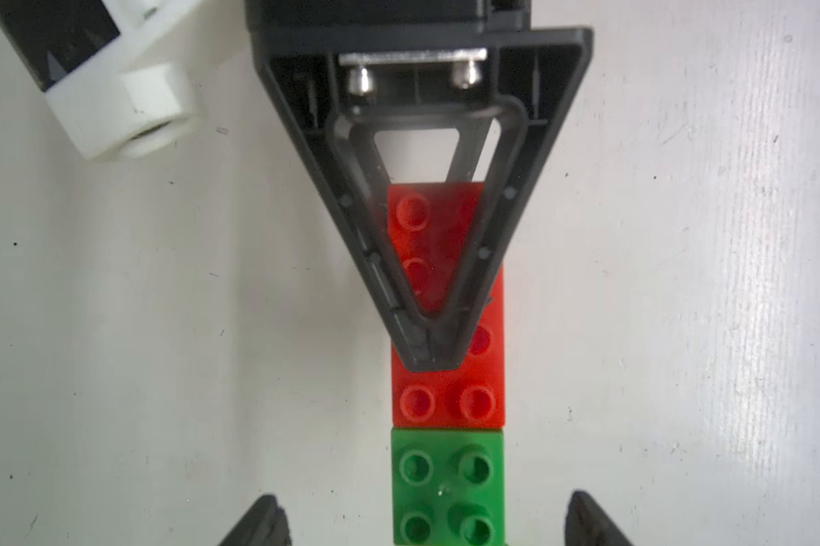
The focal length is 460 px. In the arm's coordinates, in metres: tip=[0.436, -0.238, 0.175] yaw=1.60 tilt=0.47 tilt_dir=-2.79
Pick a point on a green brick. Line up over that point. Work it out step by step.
Green brick: pixel (450, 499)
Spot straight below the gripper: (445, 454)
Offset right in the image: about 0.002 m
Offset up in the image: about -0.011 m
Image right, in the arm's axes = (cos(yaw), sin(yaw)) = (cos(1.60), sin(1.60)) = (-0.029, 1.000)
Image up, in the arm's axes = (-sin(yaw), cos(yaw)) = (-1.000, -0.029)
Move = offset right * image right + offset up * image up = 0.002 * (-0.029, 1.000) + (-0.011) * (-1.000, -0.029) = (0.011, 0.002) m
New position = tip + move = (0.436, -0.238) + (0.011, 0.002) = (0.447, -0.236) m
Distance to move = sqrt(0.011^2 + 0.002^2) = 0.011 m
Lined up before moving (within 0.02 m)? 0.011 < 0.02, so yes
